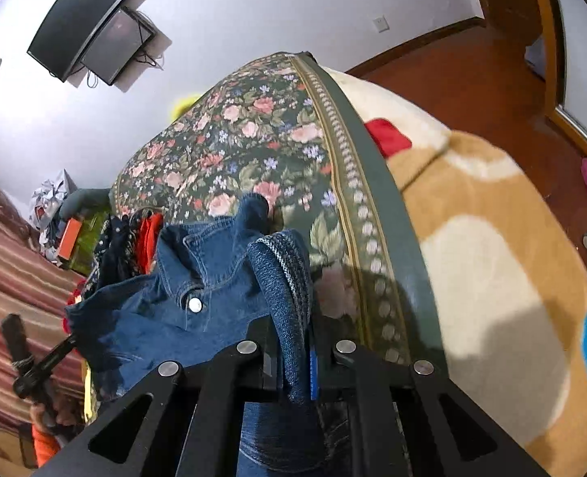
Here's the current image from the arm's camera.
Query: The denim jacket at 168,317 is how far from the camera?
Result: About 0.298 m
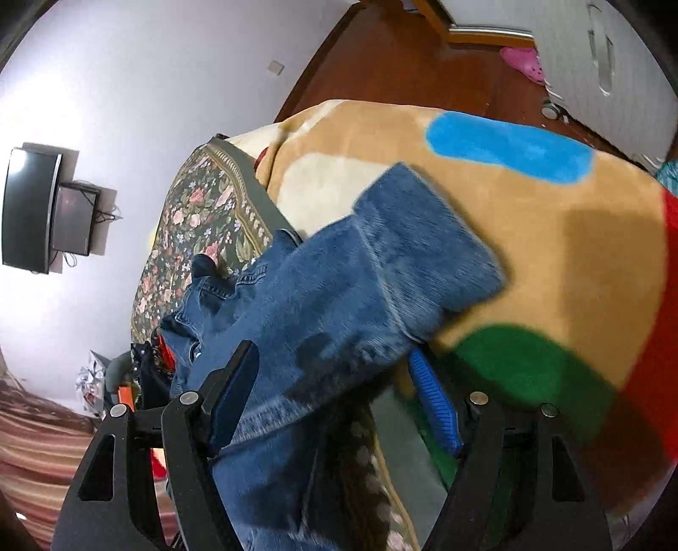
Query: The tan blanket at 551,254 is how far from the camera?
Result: About 0.071 m
